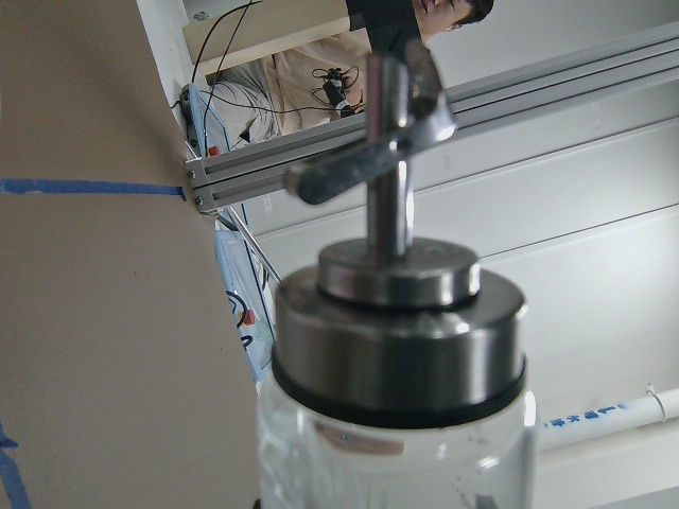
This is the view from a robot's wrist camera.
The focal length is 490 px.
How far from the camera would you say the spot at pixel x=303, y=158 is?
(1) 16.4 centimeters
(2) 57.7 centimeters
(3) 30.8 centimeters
2
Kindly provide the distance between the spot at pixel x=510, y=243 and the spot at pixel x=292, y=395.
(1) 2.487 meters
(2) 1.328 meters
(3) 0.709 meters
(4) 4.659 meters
1
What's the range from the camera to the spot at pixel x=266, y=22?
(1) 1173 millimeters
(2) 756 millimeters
1
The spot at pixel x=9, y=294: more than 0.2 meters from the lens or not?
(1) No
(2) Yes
2
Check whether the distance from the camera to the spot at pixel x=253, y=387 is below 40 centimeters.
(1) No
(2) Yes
1
